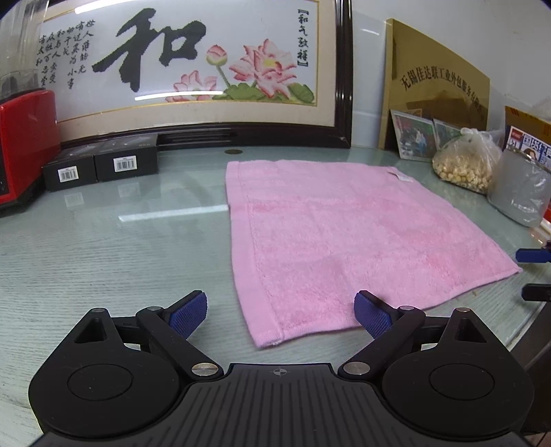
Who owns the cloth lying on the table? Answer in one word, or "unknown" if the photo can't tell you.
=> Unknown
Distance from camera: which is greater, the surface at column 260, row 342 or the pink towel at pixel column 331, row 241?
=> I think the pink towel at pixel column 331, row 241.
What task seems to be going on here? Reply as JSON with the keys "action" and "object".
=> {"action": "spreading out or folding", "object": "cloth"}
In the actual world, the surface at column 116, row 207 is how far from the pink towel at pixel column 331, row 241 (cm)?
=> It comes to 25.2 cm.
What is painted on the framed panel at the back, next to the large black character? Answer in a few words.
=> Pink flowers with green leaves
Depth to the surface at column 253, row 33, please. Measure in cm.
=> The camera is 42.2 cm from the surface at column 253, row 33.
How far is the surface at column 468, row 334 from me, looking through this camera (cm)?
=> 7.3 cm or so.
